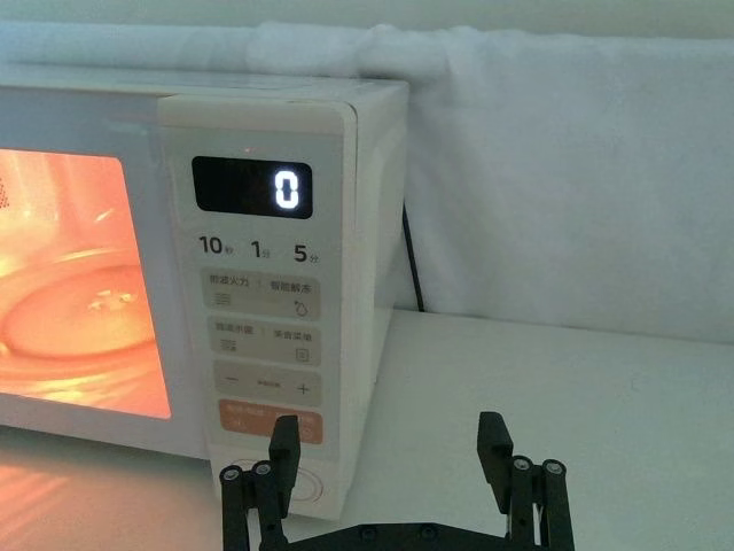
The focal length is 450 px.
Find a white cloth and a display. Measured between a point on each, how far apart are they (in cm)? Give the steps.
White cloth: pixel (569, 194), depth ≈ 44.6 cm
Display: pixel (243, 186), depth ≈ 19.0 cm
Difference across the image ≈ 25.7 cm
Depth difference = 44.6 − 19.0 = 25.6 cm
Straight-line distance = √(difference across the image² + depth difference²) = √(25.7² + 25.6²) = 36.3 cm
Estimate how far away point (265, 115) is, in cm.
17.7
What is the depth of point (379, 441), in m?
0.353
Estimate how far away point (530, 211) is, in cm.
46.0
